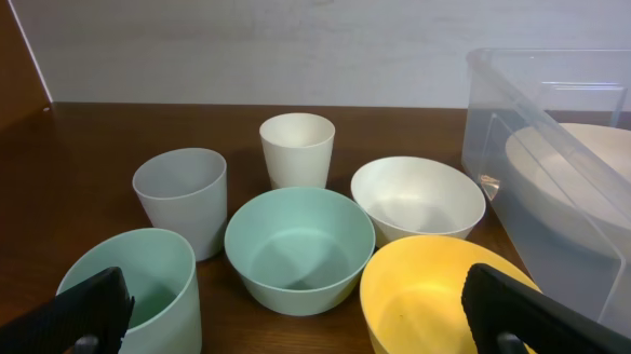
Sideways, where's the yellow bowl at (x=415, y=272) compared to the fingertips?
Right by 92 millimeters
So is the container at (x=556, y=169) left of the fingers, or right of them?
Right
How far in front of the tool tip does the yellow bowl at (x=415, y=272) sit along the tool axis, ignoring sideways offset?
About 140 millimeters
Along the gripper's forward direction, how far do the fingertips have left to the green cup at (x=300, y=239)?
About 195 millimeters
